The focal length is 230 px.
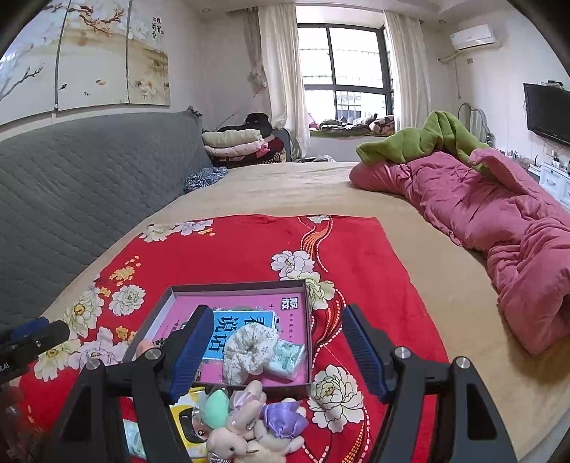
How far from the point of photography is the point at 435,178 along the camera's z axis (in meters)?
0.72

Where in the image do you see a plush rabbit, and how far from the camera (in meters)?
(244,435), 0.167 meters

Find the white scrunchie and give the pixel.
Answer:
[248,346]

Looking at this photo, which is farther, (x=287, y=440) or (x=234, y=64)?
(x=234, y=64)

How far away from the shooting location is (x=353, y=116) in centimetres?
317.2

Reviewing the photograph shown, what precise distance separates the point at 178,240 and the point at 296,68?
251.4 centimetres

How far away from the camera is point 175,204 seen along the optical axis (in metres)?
1.06

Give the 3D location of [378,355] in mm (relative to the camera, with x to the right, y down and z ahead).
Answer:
(37, 47, 72)

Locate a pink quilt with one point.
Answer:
[502, 226]

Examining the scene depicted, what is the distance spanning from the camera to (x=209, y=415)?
18.4 cm

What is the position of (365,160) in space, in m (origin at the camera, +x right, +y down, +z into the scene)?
(0.378, -0.338, 0.980)

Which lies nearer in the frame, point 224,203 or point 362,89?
point 224,203

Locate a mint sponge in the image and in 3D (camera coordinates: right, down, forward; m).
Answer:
(216,406), at (-0.080, 0.202, 0.194)

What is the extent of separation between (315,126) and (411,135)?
219.5cm

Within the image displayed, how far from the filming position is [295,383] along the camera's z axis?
25.3 cm

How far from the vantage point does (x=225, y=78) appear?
2.32 m

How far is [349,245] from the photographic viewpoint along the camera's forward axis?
0.57 m

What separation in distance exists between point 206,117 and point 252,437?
2.69 meters

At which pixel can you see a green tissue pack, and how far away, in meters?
[287, 359], 0.267 meters

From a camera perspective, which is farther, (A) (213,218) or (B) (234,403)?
(A) (213,218)

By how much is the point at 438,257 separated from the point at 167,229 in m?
0.88

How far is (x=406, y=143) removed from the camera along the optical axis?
873 mm

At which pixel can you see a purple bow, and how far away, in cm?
(283, 417), 18.0 cm
